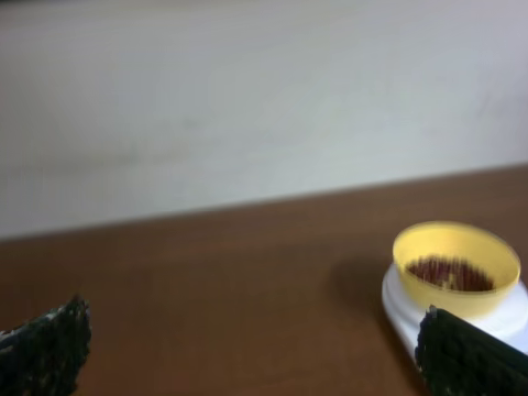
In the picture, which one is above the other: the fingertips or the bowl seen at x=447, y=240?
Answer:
the bowl seen at x=447, y=240
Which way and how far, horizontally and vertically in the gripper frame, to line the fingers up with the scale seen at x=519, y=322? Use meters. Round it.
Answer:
right 0.26; down 0.20
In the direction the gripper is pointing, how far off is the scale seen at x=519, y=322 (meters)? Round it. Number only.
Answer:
0.19
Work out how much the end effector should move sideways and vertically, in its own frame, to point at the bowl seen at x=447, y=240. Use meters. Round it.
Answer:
right 0.22; down 0.16
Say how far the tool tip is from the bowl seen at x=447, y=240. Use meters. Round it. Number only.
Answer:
0.40
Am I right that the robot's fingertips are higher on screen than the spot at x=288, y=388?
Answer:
yes
